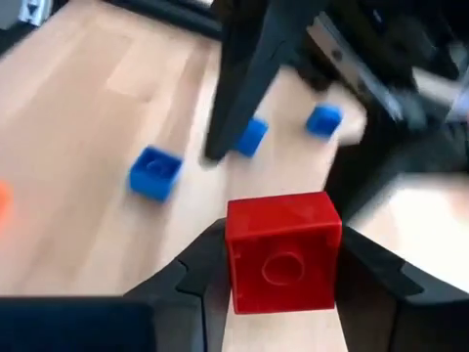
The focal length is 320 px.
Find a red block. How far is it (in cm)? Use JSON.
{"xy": [283, 228], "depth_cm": 8.4}
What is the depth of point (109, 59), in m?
0.348
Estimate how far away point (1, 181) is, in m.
0.216
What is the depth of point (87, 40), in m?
0.357
